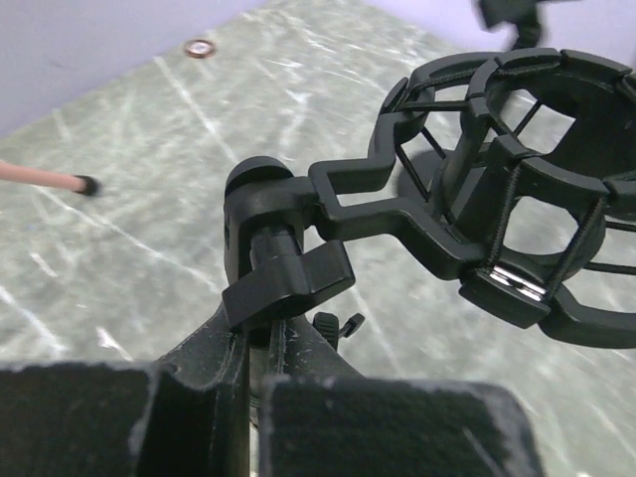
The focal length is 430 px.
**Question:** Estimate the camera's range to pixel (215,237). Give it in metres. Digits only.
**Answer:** 0.412

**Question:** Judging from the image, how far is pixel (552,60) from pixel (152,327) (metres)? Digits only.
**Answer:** 0.331

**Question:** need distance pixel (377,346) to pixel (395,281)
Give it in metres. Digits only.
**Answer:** 0.067

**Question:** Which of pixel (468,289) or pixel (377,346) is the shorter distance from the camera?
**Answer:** pixel (468,289)

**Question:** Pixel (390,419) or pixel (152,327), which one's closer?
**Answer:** pixel (390,419)

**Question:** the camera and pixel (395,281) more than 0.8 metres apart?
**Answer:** no

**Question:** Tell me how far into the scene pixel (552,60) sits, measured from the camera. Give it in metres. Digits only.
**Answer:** 0.142

